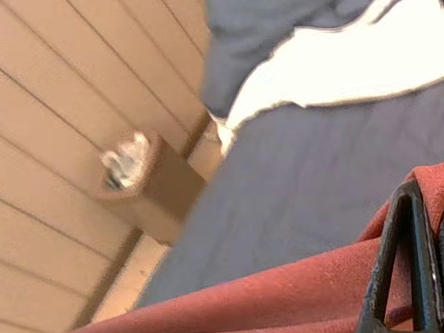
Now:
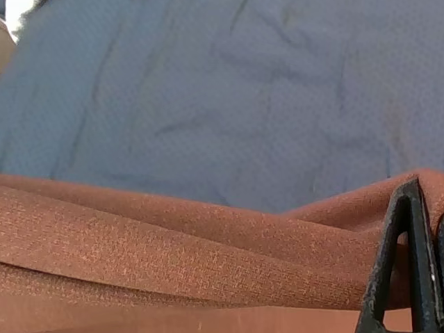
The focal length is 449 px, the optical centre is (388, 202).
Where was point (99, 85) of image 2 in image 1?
[298, 172]
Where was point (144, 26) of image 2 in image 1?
[330, 136]
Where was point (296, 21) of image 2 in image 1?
[438, 145]
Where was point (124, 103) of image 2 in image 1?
[315, 186]
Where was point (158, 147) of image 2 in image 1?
[339, 218]
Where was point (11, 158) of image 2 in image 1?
[234, 214]
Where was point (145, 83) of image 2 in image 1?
[331, 174]
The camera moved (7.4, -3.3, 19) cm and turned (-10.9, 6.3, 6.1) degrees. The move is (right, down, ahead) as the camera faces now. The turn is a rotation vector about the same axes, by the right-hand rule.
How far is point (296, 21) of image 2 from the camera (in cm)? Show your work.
In image 1: (438, 145)
Lens distortion: small
Without the rotation = (438, 145) rotated by (10.9, -6.3, -6.1) degrees = (378, 53)
Disparity in x = 378 - 296 = 82 px
Pixels from centre = 378 - 388 = -10 px
Depth = (focal length * move right - pixels from centre * move ahead) / disparity = (449 * 7.4 - (-10) * 19) / 82 = (3322.6 - (-190)) / 82 = 3512.6 / 82 = 42.8 cm
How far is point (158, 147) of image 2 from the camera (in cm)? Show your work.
In image 1: (339, 218)
Lens distortion: small
Without the rotation = (339, 218) rotated by (10.9, -6.3, -6.1) degrees = (285, 140)
Disparity in x = 285 - 158 = 127 px
Pixels from centre = 285 - 388 = -103 px
Depth = (focal length * move right - pixels from centre * move ahead) / disparity = (449 * 7.4 - (-103) * 19) / 127 = (3322.6 - (-1957)) / 127 = 5279.6 / 127 = 41.6 cm
